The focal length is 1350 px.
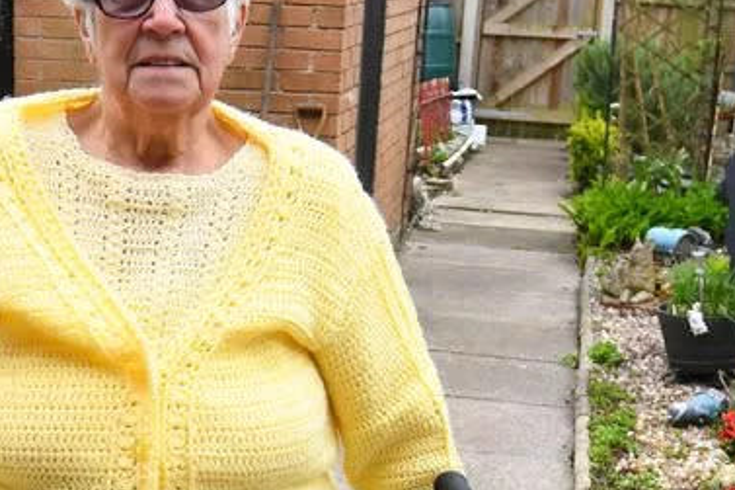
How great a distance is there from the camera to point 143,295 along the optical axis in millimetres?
1650

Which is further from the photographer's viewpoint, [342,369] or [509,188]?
[509,188]

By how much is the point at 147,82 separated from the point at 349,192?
32 cm

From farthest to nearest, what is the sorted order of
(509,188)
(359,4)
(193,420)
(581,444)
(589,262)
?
(509,188), (589,262), (359,4), (581,444), (193,420)

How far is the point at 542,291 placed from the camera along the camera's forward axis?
26.2 feet

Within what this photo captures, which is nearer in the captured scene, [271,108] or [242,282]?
[242,282]

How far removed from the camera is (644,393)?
6070 mm

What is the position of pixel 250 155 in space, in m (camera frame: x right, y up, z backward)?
(-0.16, 0.12, -1.81)

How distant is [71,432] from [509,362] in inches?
199

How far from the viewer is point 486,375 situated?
20.6ft

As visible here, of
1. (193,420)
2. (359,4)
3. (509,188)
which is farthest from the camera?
(509,188)

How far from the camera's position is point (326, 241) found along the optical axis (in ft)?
5.84

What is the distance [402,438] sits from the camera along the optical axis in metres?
1.83

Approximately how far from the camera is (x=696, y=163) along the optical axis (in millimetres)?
9884

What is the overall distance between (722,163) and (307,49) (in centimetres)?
546

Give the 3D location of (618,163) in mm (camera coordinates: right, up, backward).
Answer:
(1837, 598, -10311)

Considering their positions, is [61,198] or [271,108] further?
[271,108]

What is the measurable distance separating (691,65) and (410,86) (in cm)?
299

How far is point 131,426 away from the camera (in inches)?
62.8

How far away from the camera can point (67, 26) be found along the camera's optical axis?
585cm

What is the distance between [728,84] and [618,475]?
898 cm

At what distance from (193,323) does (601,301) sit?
6.18 meters

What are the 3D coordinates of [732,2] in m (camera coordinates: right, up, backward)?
(3.55, 2.37, -13.94)
